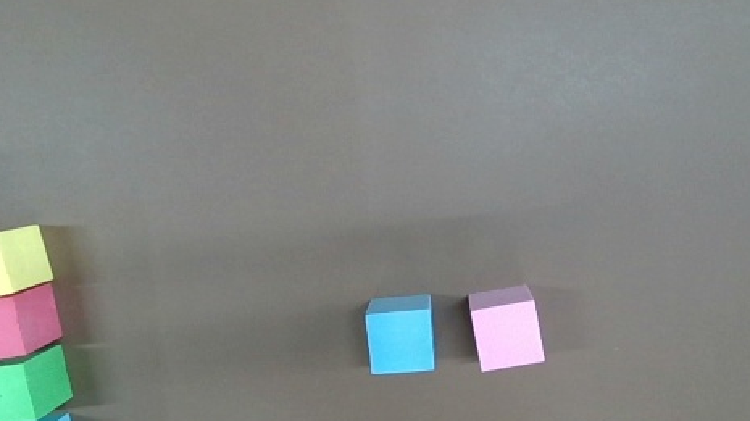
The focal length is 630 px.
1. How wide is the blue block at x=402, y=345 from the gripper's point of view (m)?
About 0.061 m, judging by the image.
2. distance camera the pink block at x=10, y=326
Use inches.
23.4 in from the camera.
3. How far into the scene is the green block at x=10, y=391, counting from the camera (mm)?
Roughly 603 mm from the viewpoint.
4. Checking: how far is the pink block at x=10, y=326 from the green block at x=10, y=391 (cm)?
Around 6.5 cm.
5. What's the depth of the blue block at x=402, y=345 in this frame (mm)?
590 mm or so.
